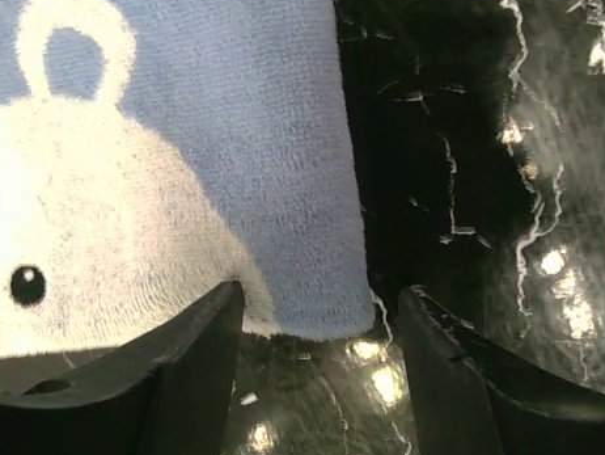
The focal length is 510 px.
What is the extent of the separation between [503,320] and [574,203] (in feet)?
0.126

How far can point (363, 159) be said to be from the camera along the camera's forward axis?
145 millimetres

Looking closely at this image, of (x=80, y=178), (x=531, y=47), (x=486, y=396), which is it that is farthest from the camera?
(x=80, y=178)

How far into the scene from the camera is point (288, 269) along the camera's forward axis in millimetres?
140

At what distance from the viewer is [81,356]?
0.185 m

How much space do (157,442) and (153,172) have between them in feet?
0.279

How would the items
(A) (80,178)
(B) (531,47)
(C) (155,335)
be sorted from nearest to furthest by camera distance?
(C) (155,335) → (B) (531,47) → (A) (80,178)

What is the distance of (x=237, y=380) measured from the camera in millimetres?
173

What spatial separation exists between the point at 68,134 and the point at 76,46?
0.024m

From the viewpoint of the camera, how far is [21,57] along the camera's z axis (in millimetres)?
145

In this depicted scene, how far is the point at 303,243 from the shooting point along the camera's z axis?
0.137 metres

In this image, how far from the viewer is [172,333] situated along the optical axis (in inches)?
4.11

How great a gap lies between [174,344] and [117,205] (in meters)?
0.064

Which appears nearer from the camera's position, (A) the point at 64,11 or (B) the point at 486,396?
(B) the point at 486,396

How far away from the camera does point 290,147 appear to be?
0.432 feet

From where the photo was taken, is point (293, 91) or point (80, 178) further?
point (80, 178)

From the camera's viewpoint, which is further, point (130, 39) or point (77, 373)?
point (130, 39)

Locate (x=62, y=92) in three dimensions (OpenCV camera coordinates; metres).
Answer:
(-0.067, -0.037, 0.145)

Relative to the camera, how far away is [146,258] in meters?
0.149

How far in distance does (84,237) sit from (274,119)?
0.068 metres

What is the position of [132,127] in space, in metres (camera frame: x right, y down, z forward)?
(-0.046, -0.027, 0.142)

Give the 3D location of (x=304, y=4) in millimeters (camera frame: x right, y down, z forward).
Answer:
(1, -53, 123)

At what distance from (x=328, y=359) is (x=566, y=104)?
0.332 feet
